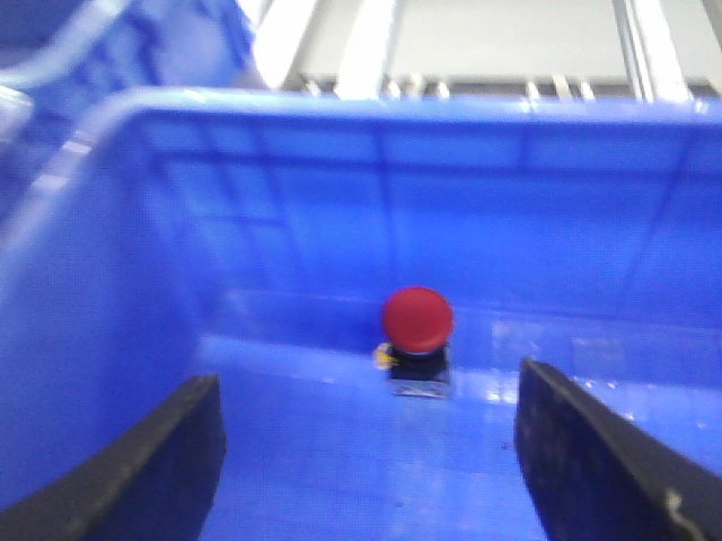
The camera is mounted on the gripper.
(1) Please report the left/right offset of the red button from the gripper. Report lengths in inches.
Solution: 1.1 in right
(2) How far does the hand have to reach forward to get level with the red button (inches)?
Solution: 6.1 in
